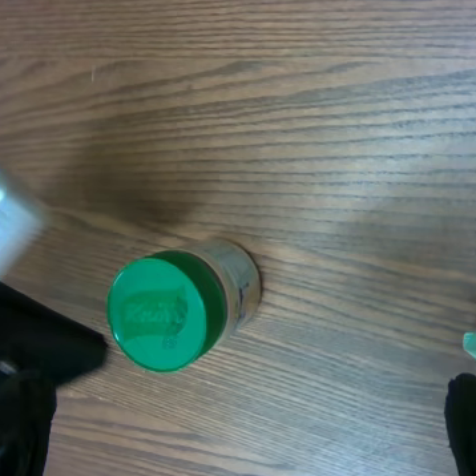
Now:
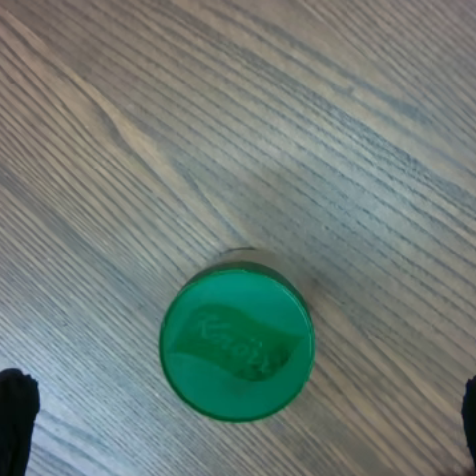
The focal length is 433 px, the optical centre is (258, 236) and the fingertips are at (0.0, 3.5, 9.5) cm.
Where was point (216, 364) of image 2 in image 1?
[151, 335]
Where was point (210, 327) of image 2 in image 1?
[135, 312]
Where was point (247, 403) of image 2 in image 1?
[184, 350]
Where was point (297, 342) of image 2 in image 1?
[184, 290]
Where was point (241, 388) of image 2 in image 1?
[173, 341]
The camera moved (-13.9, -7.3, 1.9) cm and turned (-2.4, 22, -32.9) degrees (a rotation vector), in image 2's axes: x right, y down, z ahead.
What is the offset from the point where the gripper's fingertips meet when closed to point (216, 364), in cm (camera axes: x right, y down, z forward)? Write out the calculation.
In image 1: (151, 335)
Lens distortion: small
With the camera's turn undone = (151, 335) rotated by (2.4, -22, 32.9) degrees = (-87, 193)
Shift in x = -87 - 216 = -303 px
Pixels from centre = -87 - 258 = -345 px
Depth = (focal length × move right - pixels from centre × move ahead) / shift = (433 × (-13.9) - (-345) × 1.9) / (-303) = (-6018.7 - (-655.5)) / (-303) = -5363.2 / (-303) = 17.7 cm
Right of the camera = (x - centre x) × depth / focal length = (216 - 258) × 17.7 / 433 = -1.7 cm
Down from the camera = (y - centre y) × depth / focal length = (364 - 236) × 17.7 / 433 = 5.2 cm
From the fingertips = (right, down, depth) - fingertips = (-1.7, 5.2, 17.7) - (0.0, 3.5, 9.5) = (-1.7, 1.7, 8.2) cm
Between the fingers? no
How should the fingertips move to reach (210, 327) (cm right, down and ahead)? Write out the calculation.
In image 1: (135, 312)
Lens distortion: small
With the camera's turn undone = (135, 312) rotated by (2.4, -22, 32.9) degrees = (-91, 159)
Shift in x = -91 - 210 = -301 px
Pixels from centre = -91 - 258 = -349 px
Depth = (focal length × move right - pixels from centre × move ahead) / shift = (433 × (-13.9) - (-349) × 1.9) / (-301) = (-6018.7 - (-663.1)) / (-301) = -5355.6 / (-301) = 17.8 cm
Right of the camera = (x - centre x) × depth / focal length = (210 - 258) × 17.8 / 433 = -2.0 cm
Down from the camera = (y - centre y) × depth / focal length = (327 - 236) × 17.8 / 433 = 3.7 cm
From the fingertips = (right, down, depth) - fingertips = (-2.0, 3.7, 17.8) - (0.0, 3.5, 9.5) = (-2.0, 0.2, 8.3) cm
Between the fingers? no
